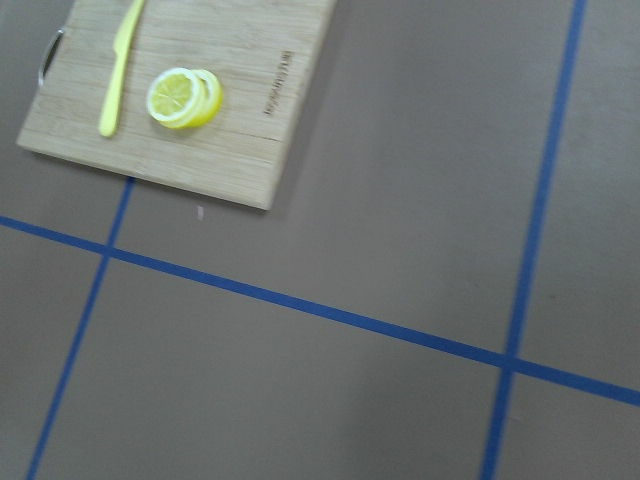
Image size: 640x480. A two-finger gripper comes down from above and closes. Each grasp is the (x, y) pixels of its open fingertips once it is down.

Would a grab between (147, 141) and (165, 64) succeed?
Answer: No

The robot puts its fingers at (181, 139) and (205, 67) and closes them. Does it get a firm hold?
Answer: Yes

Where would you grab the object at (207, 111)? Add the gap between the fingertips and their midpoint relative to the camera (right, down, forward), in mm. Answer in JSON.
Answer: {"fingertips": [[159, 134], [218, 68]], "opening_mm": 90, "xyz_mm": [-133, -140, 470]}

